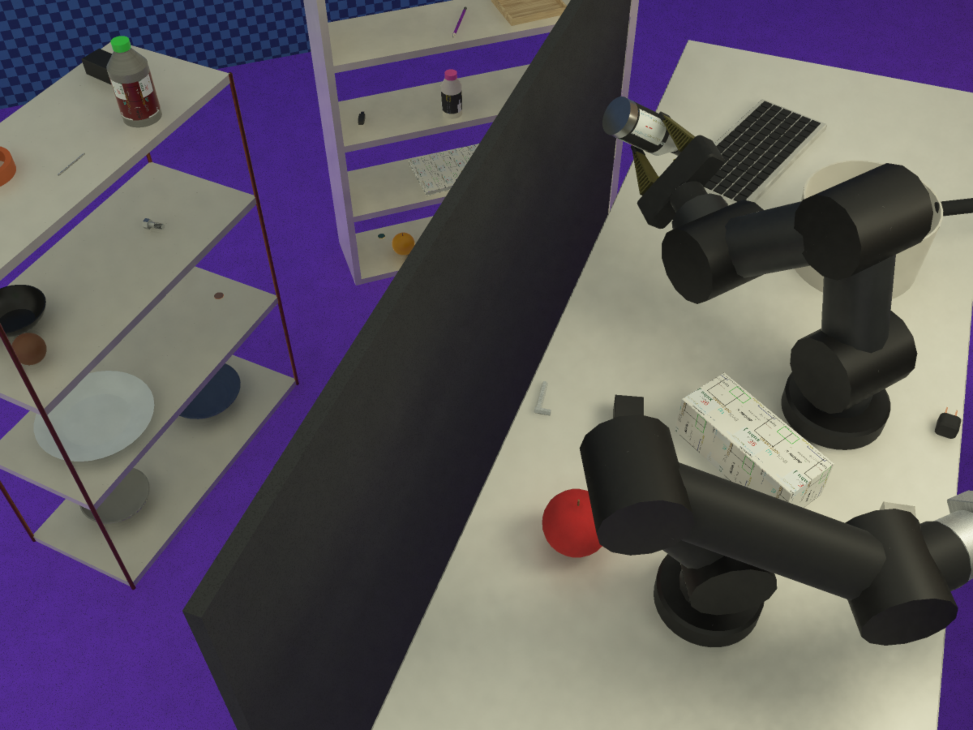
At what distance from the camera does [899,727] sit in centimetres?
109.4

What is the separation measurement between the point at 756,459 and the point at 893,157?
79.5 cm

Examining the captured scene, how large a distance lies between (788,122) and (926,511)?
0.809 metres

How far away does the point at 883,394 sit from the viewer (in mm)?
1361

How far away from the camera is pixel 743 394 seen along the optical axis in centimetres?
131.9

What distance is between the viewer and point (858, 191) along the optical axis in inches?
45.42

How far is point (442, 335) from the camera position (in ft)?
4.597

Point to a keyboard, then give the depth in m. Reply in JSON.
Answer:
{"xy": [760, 150], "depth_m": 1.753}

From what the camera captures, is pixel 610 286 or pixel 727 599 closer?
pixel 727 599

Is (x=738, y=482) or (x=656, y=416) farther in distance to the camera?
(x=656, y=416)

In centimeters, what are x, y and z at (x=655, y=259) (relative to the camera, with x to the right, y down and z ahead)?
(26.4, -16.5, 159.4)

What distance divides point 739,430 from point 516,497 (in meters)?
0.293

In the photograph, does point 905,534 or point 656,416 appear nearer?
point 905,534

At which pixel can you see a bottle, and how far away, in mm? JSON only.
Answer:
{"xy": [638, 126], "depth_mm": 1454}

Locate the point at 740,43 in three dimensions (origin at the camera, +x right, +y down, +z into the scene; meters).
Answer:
(0.899, -1.137, 3.605)

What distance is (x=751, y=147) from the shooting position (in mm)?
1759

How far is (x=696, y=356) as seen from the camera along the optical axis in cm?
145.6

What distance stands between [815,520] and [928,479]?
0.394 m

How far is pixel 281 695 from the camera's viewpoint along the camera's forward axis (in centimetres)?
117.3
